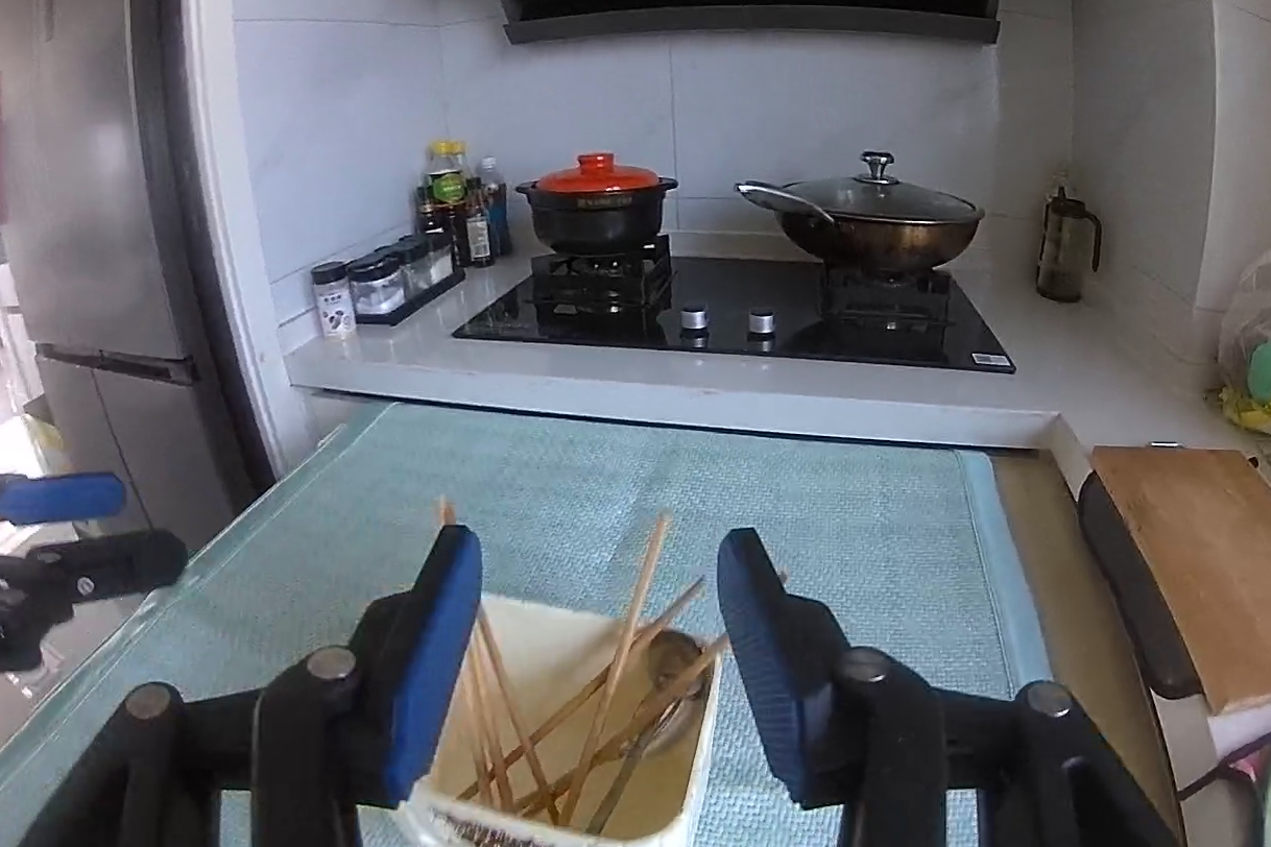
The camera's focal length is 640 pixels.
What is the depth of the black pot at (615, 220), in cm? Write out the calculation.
True size: about 19.7 cm
Edge pixels: (532, 219), (661, 215)
Apparent size = sqrt((661 - 532)^2 + (219 - 215)^2) = 129 px
Depth = focal length * true size / apparent size = 640 * 19.7 / 129 = 97.7 cm
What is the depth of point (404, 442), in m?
0.742
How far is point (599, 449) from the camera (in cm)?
69.9
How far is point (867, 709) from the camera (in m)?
0.067
